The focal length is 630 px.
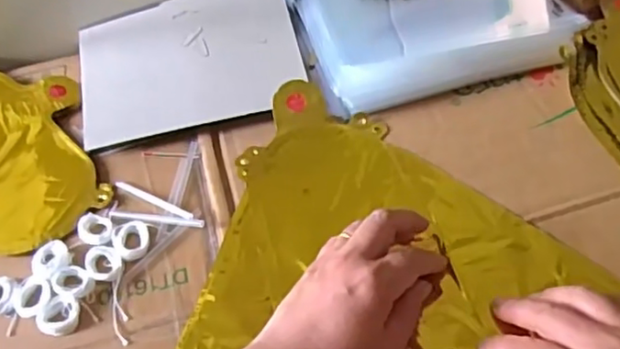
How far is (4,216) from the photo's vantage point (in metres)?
0.491

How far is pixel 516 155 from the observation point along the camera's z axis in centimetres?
48.5

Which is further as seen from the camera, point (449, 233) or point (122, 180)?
point (122, 180)

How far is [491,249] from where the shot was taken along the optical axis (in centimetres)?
43.4

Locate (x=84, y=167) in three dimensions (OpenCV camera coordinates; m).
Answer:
(-0.186, -0.006, 0.518)

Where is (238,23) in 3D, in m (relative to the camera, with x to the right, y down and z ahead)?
(-0.070, -0.146, 0.606)

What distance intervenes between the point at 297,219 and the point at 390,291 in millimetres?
112

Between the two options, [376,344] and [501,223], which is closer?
[376,344]

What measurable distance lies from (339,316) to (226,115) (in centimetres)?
24.3

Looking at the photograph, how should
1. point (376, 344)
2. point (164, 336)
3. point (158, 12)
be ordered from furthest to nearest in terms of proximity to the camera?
point (158, 12) → point (164, 336) → point (376, 344)

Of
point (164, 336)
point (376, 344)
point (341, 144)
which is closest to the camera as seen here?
point (376, 344)

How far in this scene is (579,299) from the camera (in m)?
0.359

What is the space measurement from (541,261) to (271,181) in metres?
0.205

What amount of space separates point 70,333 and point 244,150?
19.1 cm

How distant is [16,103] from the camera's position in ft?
1.875

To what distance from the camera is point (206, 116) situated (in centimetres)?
54.2

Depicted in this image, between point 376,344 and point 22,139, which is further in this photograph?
point 22,139

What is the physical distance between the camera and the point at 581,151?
0.477m

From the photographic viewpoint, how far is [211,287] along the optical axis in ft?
1.437

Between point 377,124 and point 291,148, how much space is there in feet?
0.246

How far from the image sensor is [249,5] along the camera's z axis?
2.037 ft

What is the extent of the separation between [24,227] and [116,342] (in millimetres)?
131

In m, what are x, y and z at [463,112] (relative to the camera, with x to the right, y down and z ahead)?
(0.129, -0.052, 0.524)
